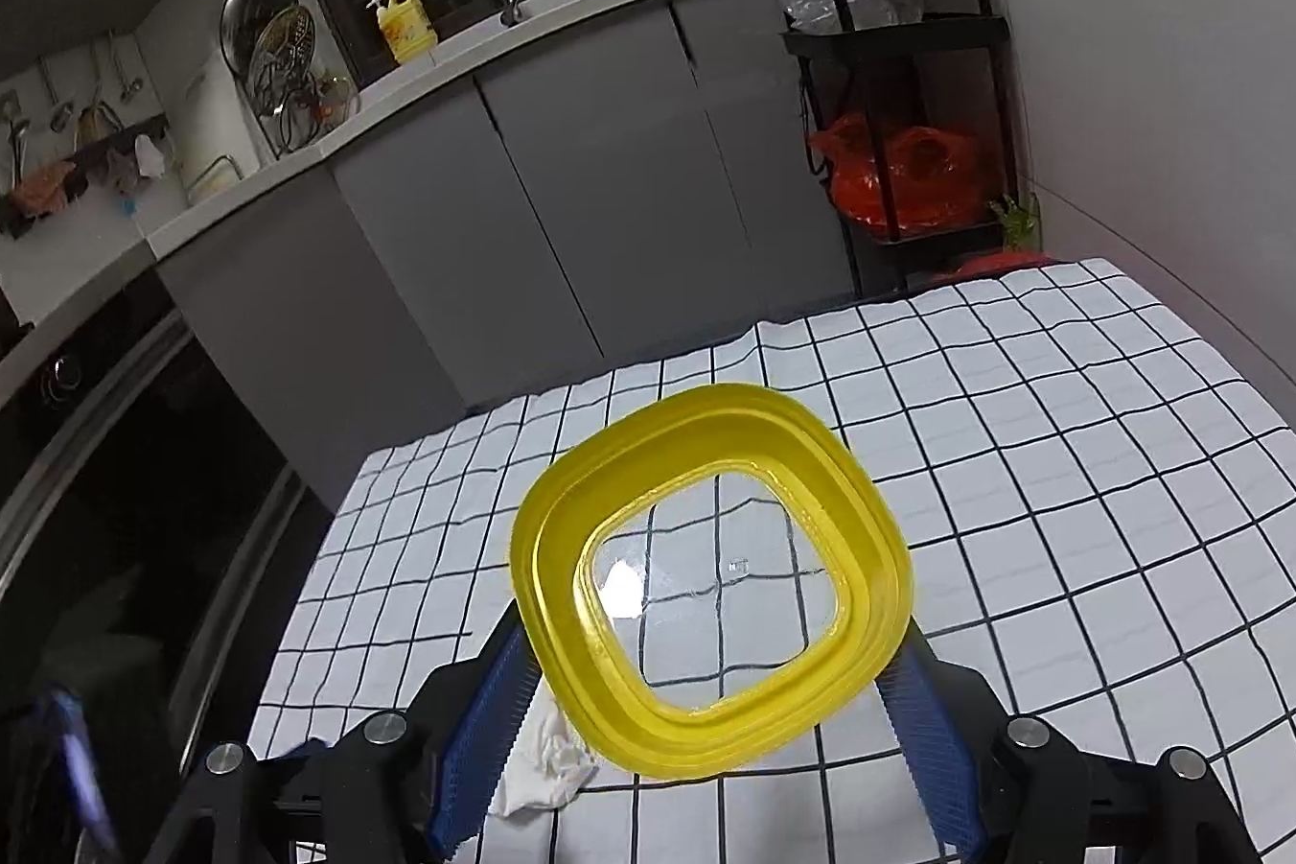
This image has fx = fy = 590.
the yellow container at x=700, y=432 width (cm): 7.3
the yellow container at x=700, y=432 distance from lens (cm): 12.6
